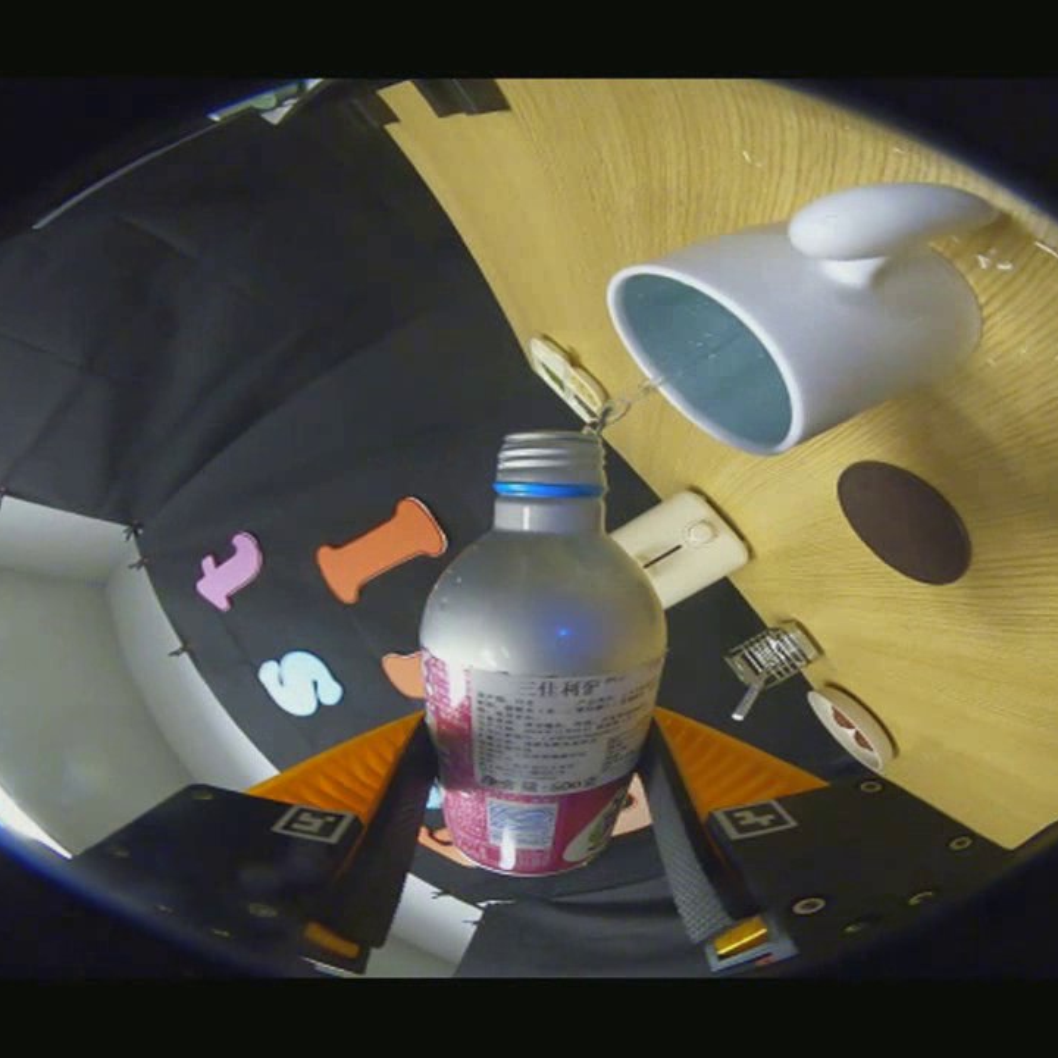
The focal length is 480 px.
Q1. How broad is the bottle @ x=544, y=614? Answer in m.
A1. The width across the bottle @ x=544, y=614 works out to 0.059 m.

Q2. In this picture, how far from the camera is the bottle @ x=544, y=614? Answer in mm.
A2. The estimated depth of the bottle @ x=544, y=614 from the camera is 103 mm.

